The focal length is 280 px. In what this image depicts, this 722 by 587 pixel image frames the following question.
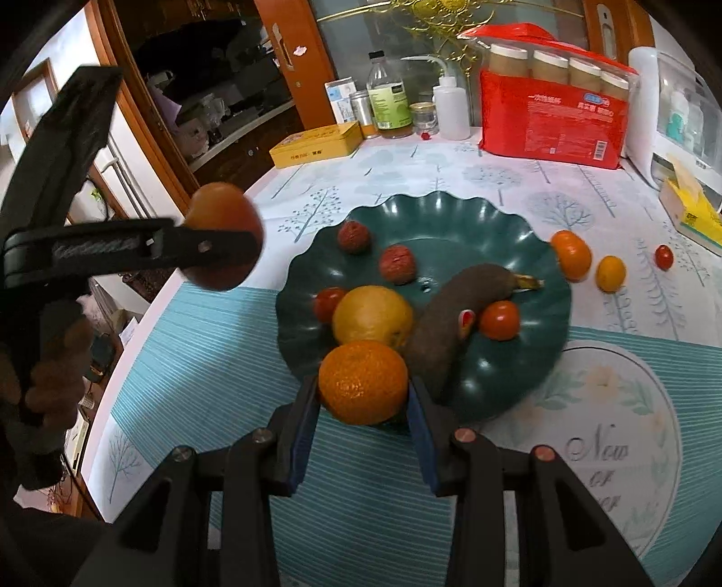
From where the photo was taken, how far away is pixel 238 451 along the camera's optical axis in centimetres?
6.9

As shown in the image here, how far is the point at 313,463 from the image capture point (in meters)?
0.167

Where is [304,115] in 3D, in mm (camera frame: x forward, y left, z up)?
(598, 156, 529)

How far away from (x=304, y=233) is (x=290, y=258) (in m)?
0.047

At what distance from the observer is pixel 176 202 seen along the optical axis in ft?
3.117

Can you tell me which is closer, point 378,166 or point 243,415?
point 243,415

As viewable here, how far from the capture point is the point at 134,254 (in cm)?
7.0

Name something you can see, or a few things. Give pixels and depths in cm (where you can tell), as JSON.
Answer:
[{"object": "cherry tomato", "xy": [664, 256]}, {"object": "dark banana", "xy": [456, 312], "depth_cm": 16.8}, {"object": "mandarin", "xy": [363, 382], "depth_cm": 10.5}, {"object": "plate", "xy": [429, 208], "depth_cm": 27.0}]

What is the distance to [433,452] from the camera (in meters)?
0.073

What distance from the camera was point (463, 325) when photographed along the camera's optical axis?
16.6 cm

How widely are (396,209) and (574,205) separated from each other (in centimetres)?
23.6

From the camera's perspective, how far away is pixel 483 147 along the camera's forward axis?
1.235 feet

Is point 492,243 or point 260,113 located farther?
point 260,113

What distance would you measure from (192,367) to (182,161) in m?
1.088

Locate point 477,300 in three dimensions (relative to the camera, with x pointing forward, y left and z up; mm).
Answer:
(175, -77, 7)

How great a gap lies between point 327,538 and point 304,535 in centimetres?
1.7

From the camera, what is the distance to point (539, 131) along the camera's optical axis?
29.1 centimetres

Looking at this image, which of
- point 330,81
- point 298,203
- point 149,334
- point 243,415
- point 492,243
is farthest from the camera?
point 330,81
